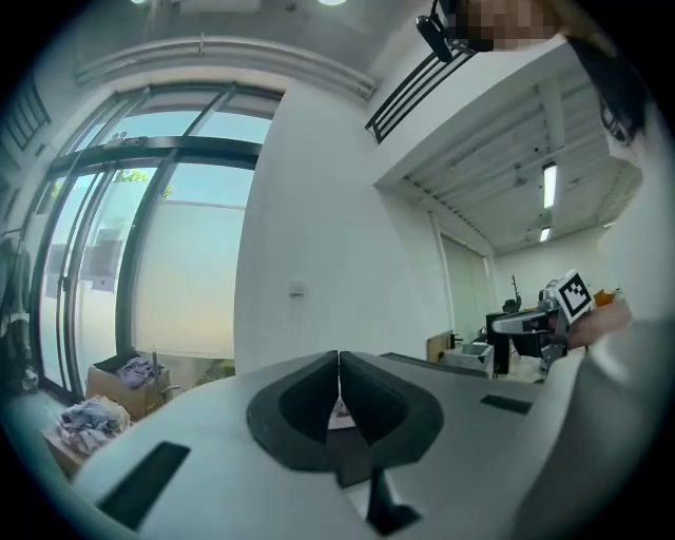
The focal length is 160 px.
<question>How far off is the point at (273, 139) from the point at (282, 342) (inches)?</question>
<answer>66.0 in</answer>
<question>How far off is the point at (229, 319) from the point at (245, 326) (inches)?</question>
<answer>14.8 in</answer>
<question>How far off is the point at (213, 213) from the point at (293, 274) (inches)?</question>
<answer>38.2 in</answer>
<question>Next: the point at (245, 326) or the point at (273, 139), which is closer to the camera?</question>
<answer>the point at (245, 326)</answer>
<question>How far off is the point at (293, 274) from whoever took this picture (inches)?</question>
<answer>39.4 in</answer>
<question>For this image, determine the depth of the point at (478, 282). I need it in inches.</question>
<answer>113.8 in</answer>
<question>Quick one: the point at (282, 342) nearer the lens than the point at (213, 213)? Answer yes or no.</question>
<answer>yes</answer>
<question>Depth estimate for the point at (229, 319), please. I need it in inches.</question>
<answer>41.1 in</answer>
